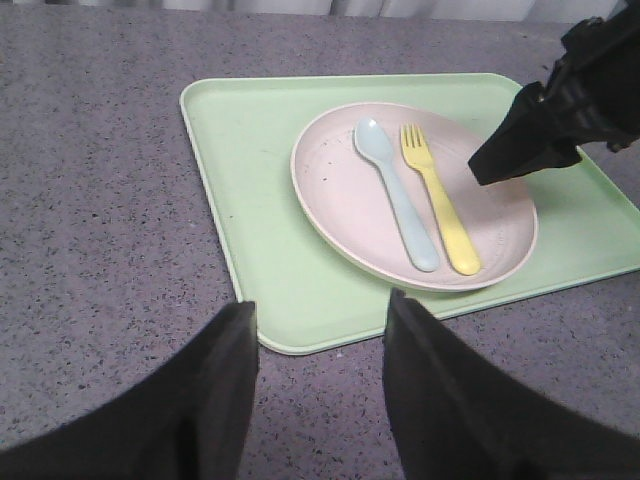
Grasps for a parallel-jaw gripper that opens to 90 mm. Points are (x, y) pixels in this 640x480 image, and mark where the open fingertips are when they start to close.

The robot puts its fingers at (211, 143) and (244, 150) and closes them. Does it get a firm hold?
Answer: No

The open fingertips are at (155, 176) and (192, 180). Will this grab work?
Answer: No

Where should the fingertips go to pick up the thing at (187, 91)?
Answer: [[176, 163], [220, 169]]

